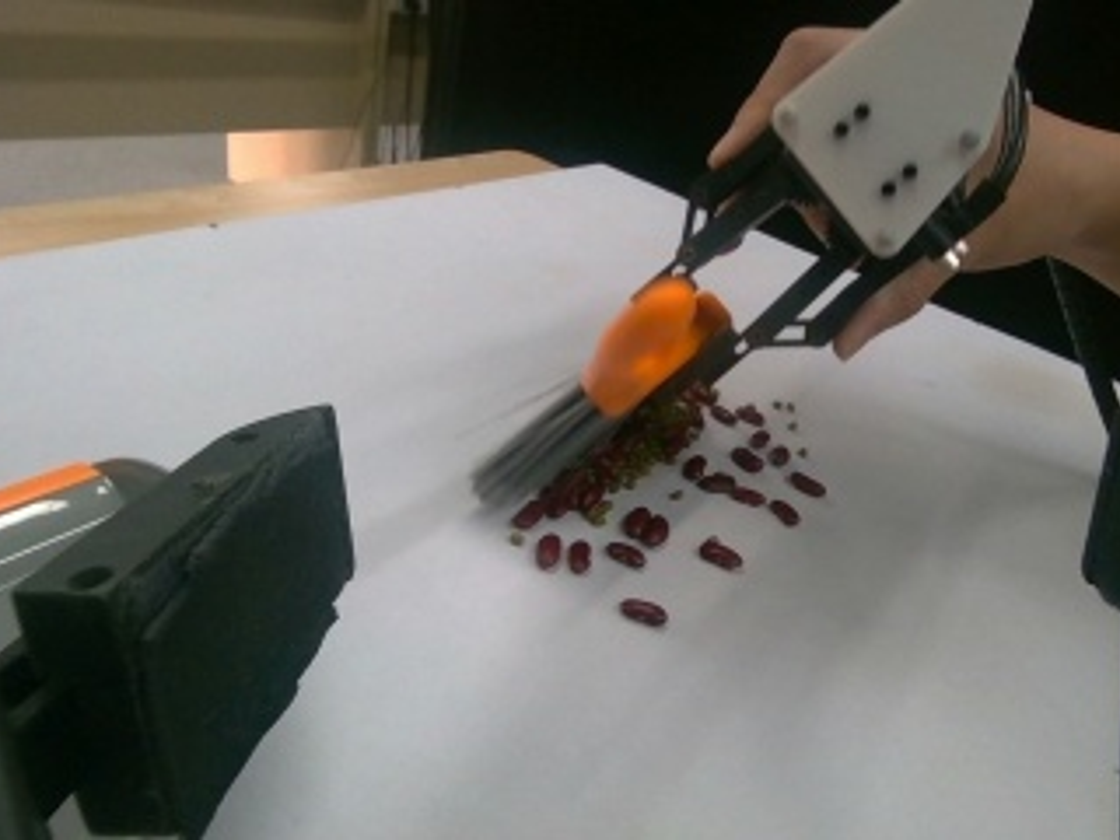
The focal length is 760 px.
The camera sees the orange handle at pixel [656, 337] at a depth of 27 centimeters.
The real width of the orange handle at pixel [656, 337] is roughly 3 centimeters.
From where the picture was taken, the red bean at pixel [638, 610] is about 26 centimeters away.
